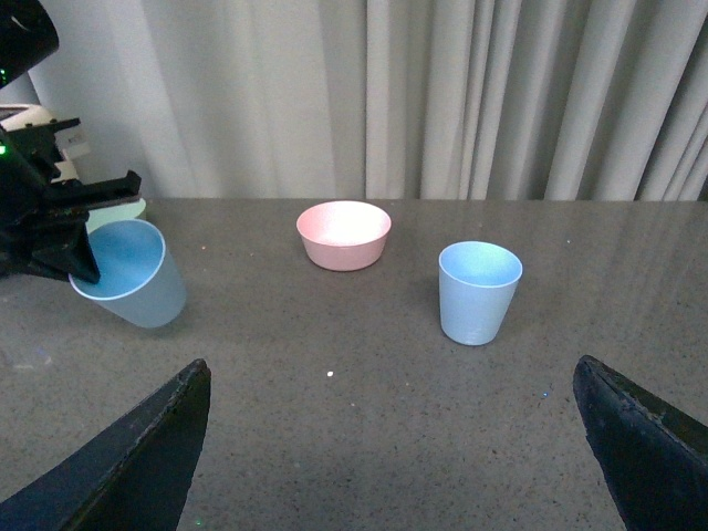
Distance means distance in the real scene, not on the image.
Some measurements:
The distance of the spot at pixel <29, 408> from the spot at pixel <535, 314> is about 498 millimeters.
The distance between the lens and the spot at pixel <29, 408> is 379 millimeters.
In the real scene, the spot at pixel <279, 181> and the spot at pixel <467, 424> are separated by 515 millimeters, point to point.
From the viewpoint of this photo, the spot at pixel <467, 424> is 364 millimeters away.
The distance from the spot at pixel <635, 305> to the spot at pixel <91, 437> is 559 millimeters.
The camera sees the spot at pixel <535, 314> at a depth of 482 millimeters.
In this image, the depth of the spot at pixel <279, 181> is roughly 739 millimeters.
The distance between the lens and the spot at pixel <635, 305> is 495 millimeters.
